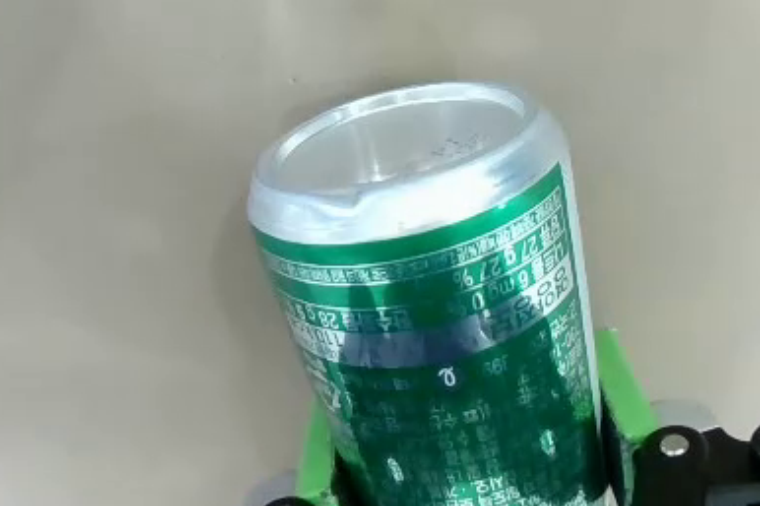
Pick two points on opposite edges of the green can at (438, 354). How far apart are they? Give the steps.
Physical size ≈ 4.7 cm
Opposite edges: (307, 372), (592, 335)
Size in pixels = √((592 − 307)² + (372 − 335)²) = 287 px
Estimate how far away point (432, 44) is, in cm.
13.6
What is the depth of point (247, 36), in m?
0.13
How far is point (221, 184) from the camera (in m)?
0.14
